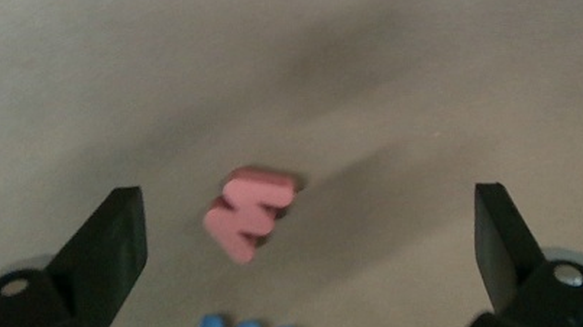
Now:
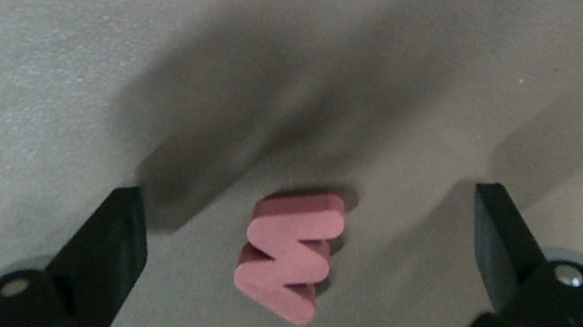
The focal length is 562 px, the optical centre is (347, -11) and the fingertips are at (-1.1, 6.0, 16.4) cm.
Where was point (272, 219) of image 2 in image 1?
[243, 183]
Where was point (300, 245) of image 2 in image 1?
[257, 206]
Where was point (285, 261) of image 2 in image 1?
[243, 215]
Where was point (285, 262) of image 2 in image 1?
[243, 216]
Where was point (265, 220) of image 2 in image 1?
[237, 183]
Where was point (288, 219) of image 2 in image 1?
[254, 185]
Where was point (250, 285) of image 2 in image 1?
[214, 226]
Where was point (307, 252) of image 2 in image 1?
[260, 212]
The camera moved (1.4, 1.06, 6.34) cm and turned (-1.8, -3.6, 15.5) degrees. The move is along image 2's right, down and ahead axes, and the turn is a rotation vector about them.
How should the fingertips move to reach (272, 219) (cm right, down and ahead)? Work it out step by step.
In image 1: (243, 183)
Lens distortion: small
Corrected for the turn = (243, 183) rotated by (1.8, 3.6, -15.5) degrees = (332, 178)
Shift in x = 332 - 272 = 60 px
Pixels from centre = 332 - 347 = -15 px
Depth = (focal length * move right - pixels from centre * move ahead) / shift = (562 * 1.4 - (-15) * 6.34) / 60 = (786.8 - (-95.1)) / 60 = 881.9 / 60 = 14.7 cm
Right of the camera = (x - centre x) * depth / focal length = (272 - 347) * 14.7 / 562 = -2.0 cm
Down from the camera = (y - centre y) * depth / focal length = (219 - (-11)) * 14.7 / 562 = 6.0 cm
From the fingertips = (right, down, depth) - fingertips = (-2.0, 6.0, 14.7) - (-1.1, 6.0, 16.4) = (-0.9, 0.0, -1.7) cm
Would closing now pinch that exact spot? yes
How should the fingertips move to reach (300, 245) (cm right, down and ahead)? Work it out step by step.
In image 1: (257, 206)
Lens distortion: small
Corrected for the turn = (257, 206) rotated by (1.8, 3.6, -15.5) degrees = (351, 196)
Shift in x = 351 - 300 = 51 px
Pixels from centre = 351 - 347 = 4 px
Depth = (focal length * move right - pixels from centre * move ahead) / shift = (562 * 1.4 - 4 * 6.34) / 51 = (786.8 - 25.36) / 51 = 761.44 / 51 = 14.9 cm
Right of the camera = (x - centre x) * depth / focal length = (300 - 347) * 14.9 / 562 = -1.2 cm
Down from the camera = (y - centre y) * depth / focal length = (245 - (-11)) * 14.9 / 562 = 6.8 cm
From the fingertips = (right, down, depth) - fingertips = (-1.2, 6.8, 14.9) - (-1.1, 6.0, 16.4) = (-0.1, 0.8, -1.5) cm
Would closing now pinch that exact spot? yes
